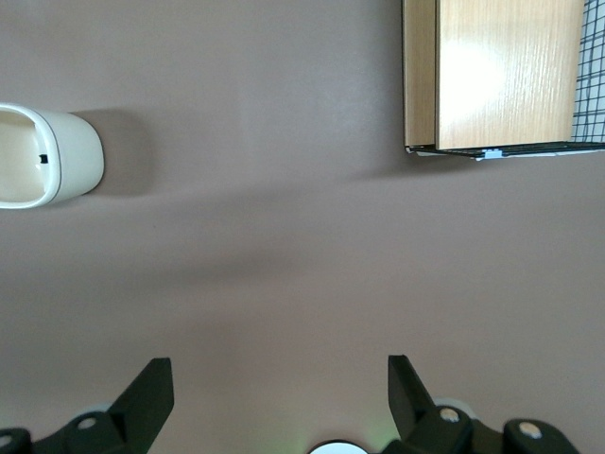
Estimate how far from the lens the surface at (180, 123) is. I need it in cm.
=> Somewhere near 57.0 cm.
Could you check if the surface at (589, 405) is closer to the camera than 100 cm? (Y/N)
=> Y.
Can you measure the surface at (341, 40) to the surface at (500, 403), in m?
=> About 0.700 m.
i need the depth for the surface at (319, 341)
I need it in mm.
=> Its depth is about 651 mm.
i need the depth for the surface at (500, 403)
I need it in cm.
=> Looks like 67.9 cm.
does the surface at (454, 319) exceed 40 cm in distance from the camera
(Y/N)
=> Y.
